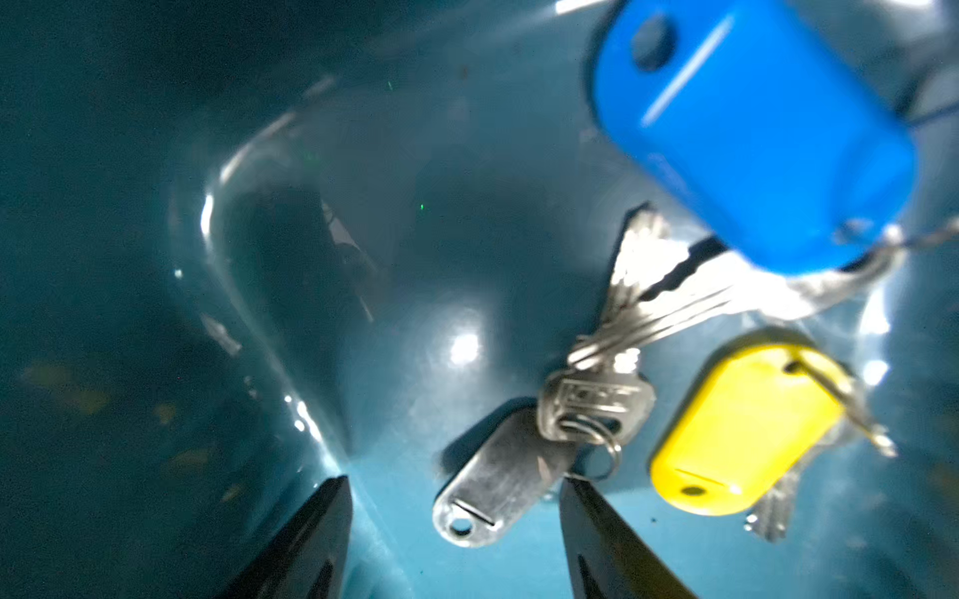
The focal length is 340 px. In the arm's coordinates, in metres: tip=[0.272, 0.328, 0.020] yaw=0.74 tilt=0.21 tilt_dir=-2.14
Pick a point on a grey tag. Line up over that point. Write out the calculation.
Grey tag: pixel (493, 482)
Where the gripper would land: (468, 484)
Error right in the picture ~ 0.006 m
Error up in the picture ~ 0.002 m
Picture right, in the arm's axes = (cos(yaw), sin(yaw)) = (cos(0.74), sin(0.74)) = (0.738, 0.674)
Picture up, in the arm's axes = (-sin(yaw), cos(yaw)) = (-0.674, 0.738)
Move = error right * picture right + error up * picture up = 0.006 * (0.738, 0.674) + 0.002 * (-0.674, 0.738) = (0.003, 0.006) m
New position = tip + move = (0.272, 0.328) + (0.003, 0.006) = (0.275, 0.334) m
Length of the move = sqrt(0.003**2 + 0.006**2) = 0.007 m
Already lined up (within 0.02 m)? 0.007 < 0.02, so yes
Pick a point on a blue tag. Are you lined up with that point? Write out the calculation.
Blue tag: pixel (752, 131)
Where the gripper would land: (468, 484)
Error right in the picture ~ 0.040 m
Error up in the picture ~ 0.088 m
Picture right, in the arm's axes = (cos(yaw), sin(yaw)) = (cos(0.74), sin(0.74)) = (0.738, 0.674)
Picture up, in the arm's axes = (-sin(yaw), cos(yaw)) = (-0.674, 0.738)
Move = error right * picture right + error up * picture up = 0.040 * (0.738, 0.674) + 0.088 * (-0.674, 0.738) = (-0.030, 0.092) m
New position = tip + move = (0.272, 0.328) + (-0.030, 0.092) = (0.242, 0.420) m
Length of the move = sqrt((-0.030)**2 + 0.092**2) = 0.097 m
Lined up (within 0.02 m)? 0.097 >= 0.02, so no
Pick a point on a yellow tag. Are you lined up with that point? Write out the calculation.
Yellow tag: pixel (742, 430)
Where the gripper would land: (468, 484)
Error right in the picture ~ 0.059 m
Error up in the picture ~ 0.032 m
Picture right, in the arm's axes = (cos(yaw), sin(yaw)) = (cos(0.74), sin(0.74)) = (0.738, 0.674)
Picture up, in the arm's axes = (-sin(yaw), cos(yaw)) = (-0.674, 0.738)
Move = error right * picture right + error up * picture up = 0.059 * (0.738, 0.674) + 0.032 * (-0.674, 0.738) = (0.022, 0.063) m
New position = tip + move = (0.272, 0.328) + (0.022, 0.063) = (0.294, 0.391) m
Length of the move = sqrt(0.022**2 + 0.063**2) = 0.067 m
Lined up (within 0.02 m)? 0.067 >= 0.02, so no
